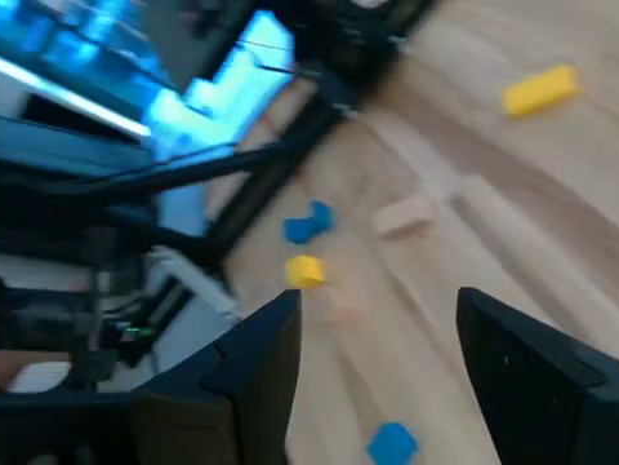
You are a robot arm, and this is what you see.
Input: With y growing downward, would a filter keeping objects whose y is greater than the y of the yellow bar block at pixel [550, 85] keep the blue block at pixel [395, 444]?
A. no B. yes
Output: B.
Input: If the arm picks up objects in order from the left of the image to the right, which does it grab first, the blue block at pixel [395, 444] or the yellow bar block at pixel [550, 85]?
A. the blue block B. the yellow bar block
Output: A.
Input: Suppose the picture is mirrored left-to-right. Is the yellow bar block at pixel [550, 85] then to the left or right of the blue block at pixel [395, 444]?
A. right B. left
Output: B.
